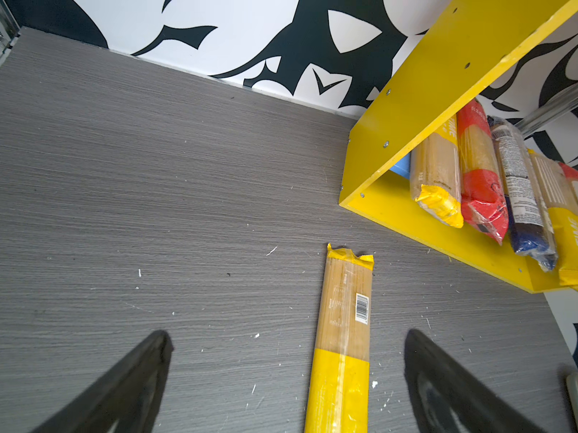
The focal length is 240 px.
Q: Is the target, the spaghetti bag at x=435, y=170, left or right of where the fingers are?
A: right
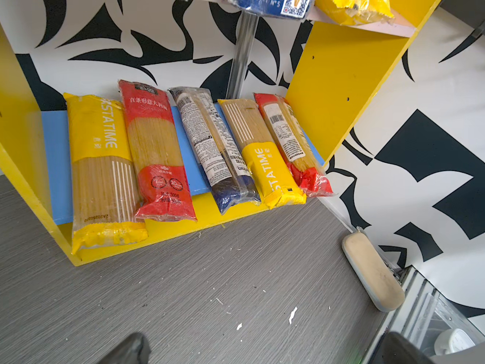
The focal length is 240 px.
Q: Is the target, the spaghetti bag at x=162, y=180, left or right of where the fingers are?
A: left
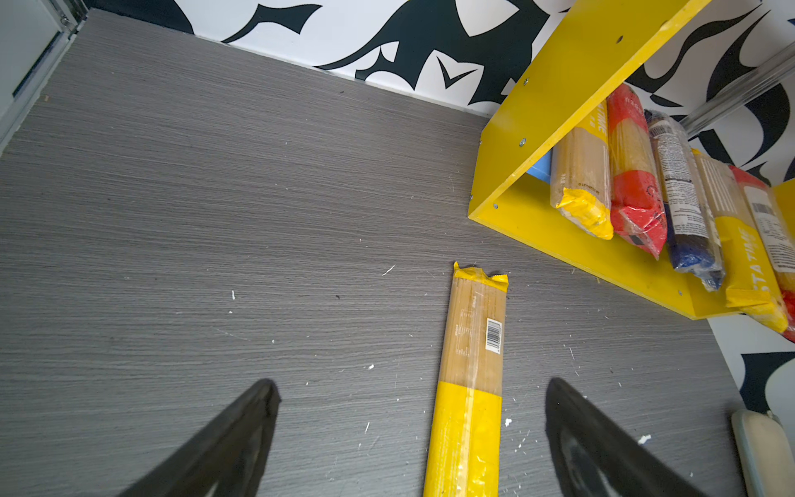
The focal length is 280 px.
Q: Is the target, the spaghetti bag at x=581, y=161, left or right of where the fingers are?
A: right
